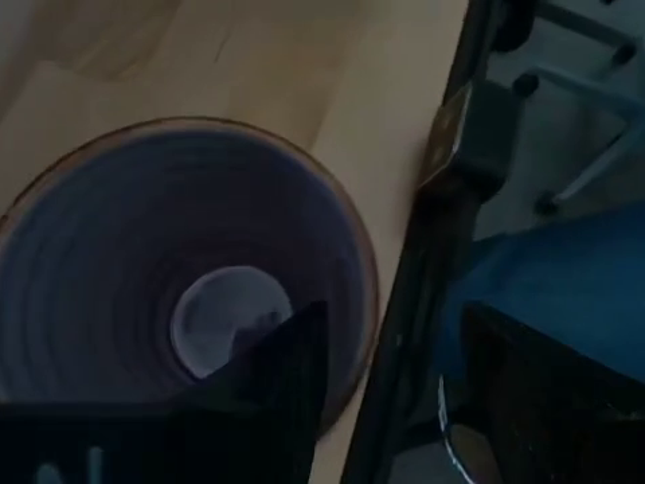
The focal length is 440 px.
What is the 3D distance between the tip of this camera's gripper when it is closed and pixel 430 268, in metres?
0.10

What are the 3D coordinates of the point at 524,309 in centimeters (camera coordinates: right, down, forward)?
(17.1, 5.7, 35.3)

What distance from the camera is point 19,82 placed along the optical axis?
0.22 m

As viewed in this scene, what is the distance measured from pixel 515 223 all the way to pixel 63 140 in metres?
1.15

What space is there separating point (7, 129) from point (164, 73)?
2.96 inches

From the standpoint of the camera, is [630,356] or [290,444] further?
[630,356]

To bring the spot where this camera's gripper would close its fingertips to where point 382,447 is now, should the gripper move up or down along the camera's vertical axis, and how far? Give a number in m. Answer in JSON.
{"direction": "down", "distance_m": 0.075}

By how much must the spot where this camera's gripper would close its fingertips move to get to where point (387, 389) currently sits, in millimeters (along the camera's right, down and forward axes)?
(11, 50, 96)

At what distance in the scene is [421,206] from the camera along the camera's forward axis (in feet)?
0.70

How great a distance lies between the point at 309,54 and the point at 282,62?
0.02 m

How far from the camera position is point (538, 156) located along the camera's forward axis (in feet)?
4.01

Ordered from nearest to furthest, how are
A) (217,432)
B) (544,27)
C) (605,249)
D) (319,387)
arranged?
(217,432)
(319,387)
(605,249)
(544,27)

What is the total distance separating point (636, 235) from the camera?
0.35 metres

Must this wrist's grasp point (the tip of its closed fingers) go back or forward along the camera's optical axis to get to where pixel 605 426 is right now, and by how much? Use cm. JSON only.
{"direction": "back", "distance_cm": 5.7}

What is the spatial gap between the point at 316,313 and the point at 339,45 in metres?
0.20

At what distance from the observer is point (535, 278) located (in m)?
0.36

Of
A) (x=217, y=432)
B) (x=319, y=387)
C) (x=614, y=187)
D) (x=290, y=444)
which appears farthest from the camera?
(x=614, y=187)

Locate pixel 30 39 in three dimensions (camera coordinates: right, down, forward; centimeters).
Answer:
(-14.3, -9.9, 22.7)

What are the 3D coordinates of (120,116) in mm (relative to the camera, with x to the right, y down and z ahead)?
(-98, -61, 221)

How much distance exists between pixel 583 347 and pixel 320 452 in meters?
0.26

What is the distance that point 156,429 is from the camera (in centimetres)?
3.6

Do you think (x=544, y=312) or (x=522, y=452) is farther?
(x=544, y=312)

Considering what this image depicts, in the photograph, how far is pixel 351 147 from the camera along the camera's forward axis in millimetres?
229

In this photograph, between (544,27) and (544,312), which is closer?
(544,312)

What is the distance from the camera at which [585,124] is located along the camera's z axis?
49.90 inches

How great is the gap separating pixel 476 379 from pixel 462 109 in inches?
5.12

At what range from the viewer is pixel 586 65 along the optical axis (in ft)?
4.46
